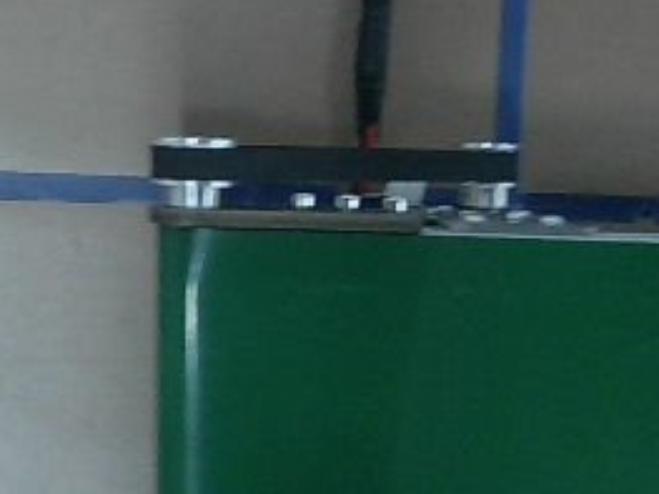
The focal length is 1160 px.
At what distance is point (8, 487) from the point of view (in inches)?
16.29

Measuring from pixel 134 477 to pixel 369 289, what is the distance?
5.03 inches

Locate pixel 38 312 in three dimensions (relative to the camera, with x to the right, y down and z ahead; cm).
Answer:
(-10.4, 2.3, 40.8)

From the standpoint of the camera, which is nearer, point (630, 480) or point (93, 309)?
point (630, 480)

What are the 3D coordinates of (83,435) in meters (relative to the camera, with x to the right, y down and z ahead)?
(-0.089, 0.069, 0.416)

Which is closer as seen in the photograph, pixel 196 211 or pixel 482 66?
pixel 196 211

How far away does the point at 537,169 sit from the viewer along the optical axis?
43.7 cm

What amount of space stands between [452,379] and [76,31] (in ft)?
0.573

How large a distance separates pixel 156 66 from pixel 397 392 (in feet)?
0.467

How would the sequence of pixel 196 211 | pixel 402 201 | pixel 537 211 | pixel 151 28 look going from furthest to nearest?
pixel 537 211 > pixel 151 28 > pixel 402 201 > pixel 196 211

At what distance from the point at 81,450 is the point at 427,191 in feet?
0.509

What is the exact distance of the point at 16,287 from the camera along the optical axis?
1.331 ft

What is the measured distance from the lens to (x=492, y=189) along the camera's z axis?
395mm

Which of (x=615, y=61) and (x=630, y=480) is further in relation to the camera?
(x=615, y=61)

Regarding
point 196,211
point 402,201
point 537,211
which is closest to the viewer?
point 196,211

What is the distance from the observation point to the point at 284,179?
355 mm

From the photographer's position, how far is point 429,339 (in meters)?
0.362

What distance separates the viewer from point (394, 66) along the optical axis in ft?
1.385

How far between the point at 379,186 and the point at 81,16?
12.2cm

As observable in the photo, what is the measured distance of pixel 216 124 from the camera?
1.352 feet

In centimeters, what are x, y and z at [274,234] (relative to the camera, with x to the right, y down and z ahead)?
(-1.7, -0.4, 34.8)

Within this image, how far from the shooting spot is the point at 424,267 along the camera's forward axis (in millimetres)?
359

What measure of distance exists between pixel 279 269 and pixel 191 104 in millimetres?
89
